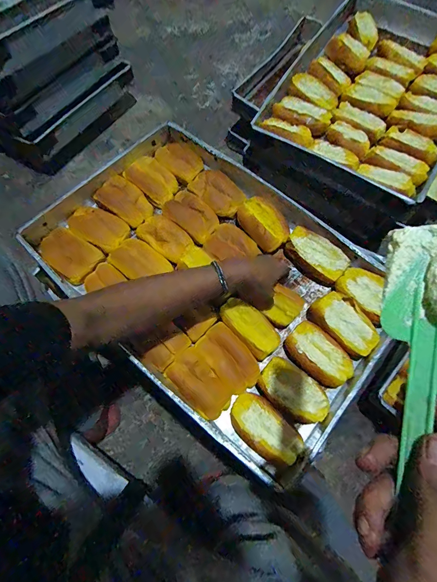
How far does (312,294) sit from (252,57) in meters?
1.08

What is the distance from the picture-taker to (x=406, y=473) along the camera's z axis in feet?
0.56

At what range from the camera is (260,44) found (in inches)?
47.28

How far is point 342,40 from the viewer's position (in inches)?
32.07

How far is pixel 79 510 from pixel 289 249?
516 millimetres

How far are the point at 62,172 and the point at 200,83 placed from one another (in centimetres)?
57.8

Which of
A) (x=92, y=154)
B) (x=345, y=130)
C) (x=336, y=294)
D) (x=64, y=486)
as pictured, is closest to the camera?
(x=64, y=486)

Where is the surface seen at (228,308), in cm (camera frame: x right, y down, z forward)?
(1.8, 3.0, 54.3)

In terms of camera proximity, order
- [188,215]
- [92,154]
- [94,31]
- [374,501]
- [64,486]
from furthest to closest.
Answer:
1. [92,154]
2. [94,31]
3. [188,215]
4. [64,486]
5. [374,501]

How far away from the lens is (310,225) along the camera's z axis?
1.973 ft

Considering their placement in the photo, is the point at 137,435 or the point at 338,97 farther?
the point at 338,97

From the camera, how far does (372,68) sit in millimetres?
796

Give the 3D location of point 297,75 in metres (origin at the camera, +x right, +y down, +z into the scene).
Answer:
(0.197, -0.536, 0.761)

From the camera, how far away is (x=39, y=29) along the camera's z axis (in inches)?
28.30

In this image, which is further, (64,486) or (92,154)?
(92,154)

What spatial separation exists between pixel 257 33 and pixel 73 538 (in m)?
1.59

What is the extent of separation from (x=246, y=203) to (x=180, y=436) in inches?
20.73

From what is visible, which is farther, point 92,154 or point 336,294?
point 92,154

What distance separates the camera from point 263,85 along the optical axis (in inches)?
36.19

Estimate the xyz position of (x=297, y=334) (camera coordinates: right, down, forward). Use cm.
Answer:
(13.6, 7.4, 52.5)

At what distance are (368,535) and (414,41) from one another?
1238mm

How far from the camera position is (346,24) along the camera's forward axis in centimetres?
89.2

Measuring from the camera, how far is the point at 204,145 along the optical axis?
2.170 ft
